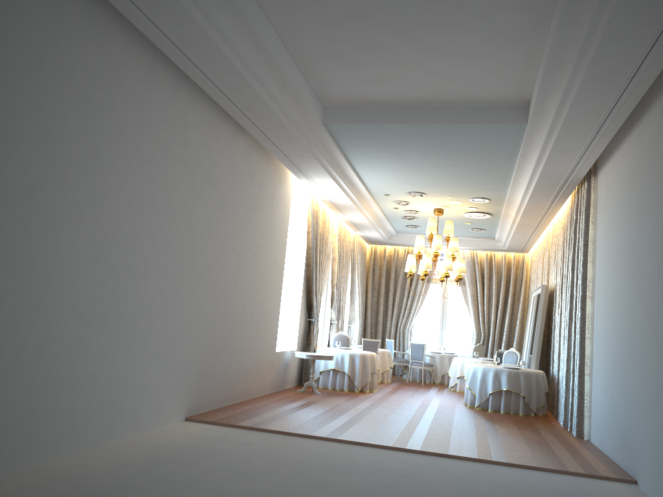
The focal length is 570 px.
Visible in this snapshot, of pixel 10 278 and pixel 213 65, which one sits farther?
pixel 213 65

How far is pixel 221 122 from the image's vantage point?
804cm

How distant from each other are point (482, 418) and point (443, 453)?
354 cm

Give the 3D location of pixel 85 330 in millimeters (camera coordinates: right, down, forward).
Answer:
(-2325, 775, 5434)

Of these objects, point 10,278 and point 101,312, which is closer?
point 10,278

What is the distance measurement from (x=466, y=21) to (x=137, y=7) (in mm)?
3213

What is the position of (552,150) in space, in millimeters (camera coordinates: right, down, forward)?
(3091, -1371, 8028)

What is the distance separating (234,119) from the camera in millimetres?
8437

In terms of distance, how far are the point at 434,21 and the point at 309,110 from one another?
2473 mm

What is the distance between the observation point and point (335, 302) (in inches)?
584

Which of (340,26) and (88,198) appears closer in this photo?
(88,198)

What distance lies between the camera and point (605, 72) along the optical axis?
221 inches

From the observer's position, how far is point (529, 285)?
16951mm

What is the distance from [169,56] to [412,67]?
9.39 ft

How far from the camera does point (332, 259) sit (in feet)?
48.4

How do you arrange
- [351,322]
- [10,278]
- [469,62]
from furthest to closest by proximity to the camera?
1. [351,322]
2. [469,62]
3. [10,278]

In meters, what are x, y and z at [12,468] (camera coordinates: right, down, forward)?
(-2.58, 1.78, 4.64)

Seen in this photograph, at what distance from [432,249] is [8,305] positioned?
31.6 ft

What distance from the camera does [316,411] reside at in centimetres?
900

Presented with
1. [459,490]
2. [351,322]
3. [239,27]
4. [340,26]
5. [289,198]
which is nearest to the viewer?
[459,490]

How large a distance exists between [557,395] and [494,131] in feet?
18.6

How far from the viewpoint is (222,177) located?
26.8ft

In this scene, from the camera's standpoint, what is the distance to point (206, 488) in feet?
15.4
